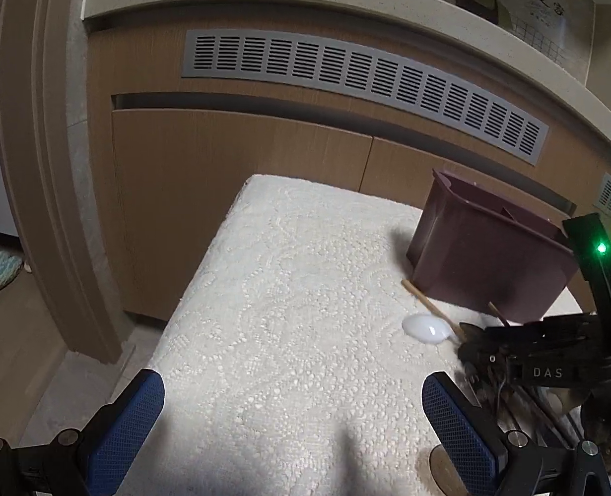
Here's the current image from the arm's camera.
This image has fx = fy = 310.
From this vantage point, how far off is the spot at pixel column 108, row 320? about 24.6 in
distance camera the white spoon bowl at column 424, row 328 about 9.5 in
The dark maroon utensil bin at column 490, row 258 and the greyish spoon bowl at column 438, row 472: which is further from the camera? the dark maroon utensil bin
